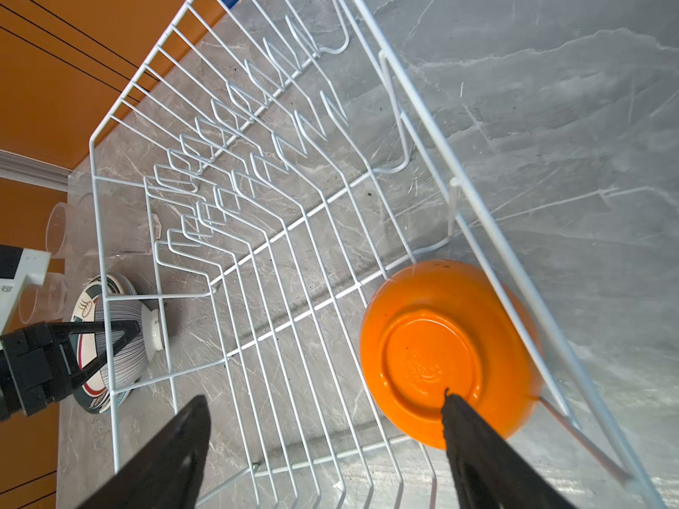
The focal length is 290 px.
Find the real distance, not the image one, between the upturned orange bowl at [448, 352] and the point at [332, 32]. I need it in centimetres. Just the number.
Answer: 33.2
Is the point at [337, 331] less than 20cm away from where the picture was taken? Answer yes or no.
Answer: No.
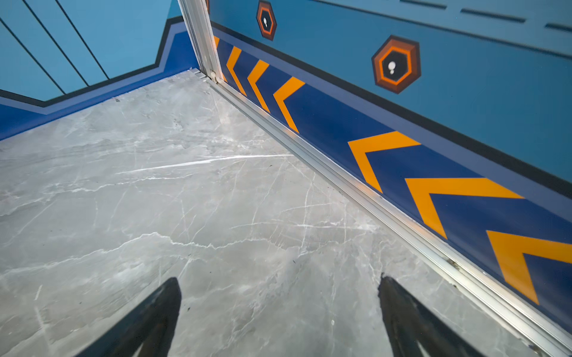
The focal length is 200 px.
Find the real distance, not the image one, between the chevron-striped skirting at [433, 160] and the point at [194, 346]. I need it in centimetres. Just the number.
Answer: 26.3
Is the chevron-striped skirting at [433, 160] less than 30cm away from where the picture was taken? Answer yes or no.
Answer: Yes.
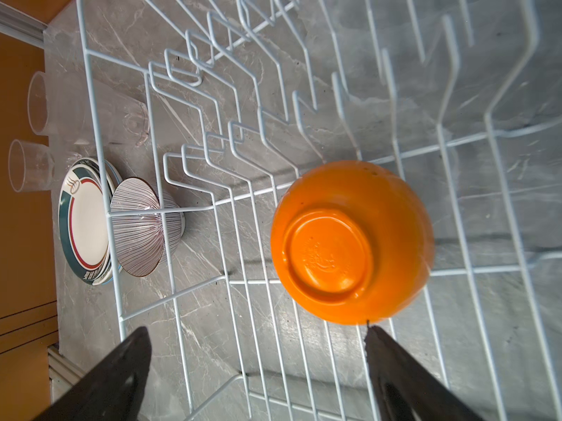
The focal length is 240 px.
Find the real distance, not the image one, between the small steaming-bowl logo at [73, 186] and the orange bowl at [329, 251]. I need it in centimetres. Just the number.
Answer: 46.8
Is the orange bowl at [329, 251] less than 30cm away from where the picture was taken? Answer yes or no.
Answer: Yes.
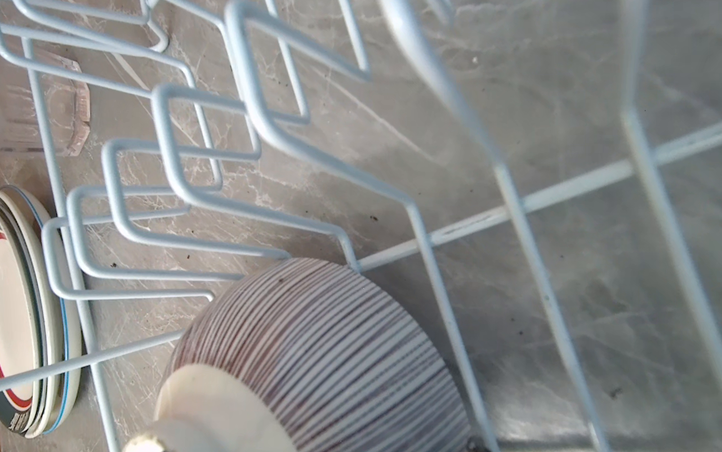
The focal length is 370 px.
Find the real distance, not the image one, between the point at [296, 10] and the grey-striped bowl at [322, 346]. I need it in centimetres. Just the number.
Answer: 13.4
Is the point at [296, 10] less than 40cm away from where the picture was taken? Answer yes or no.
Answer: Yes.
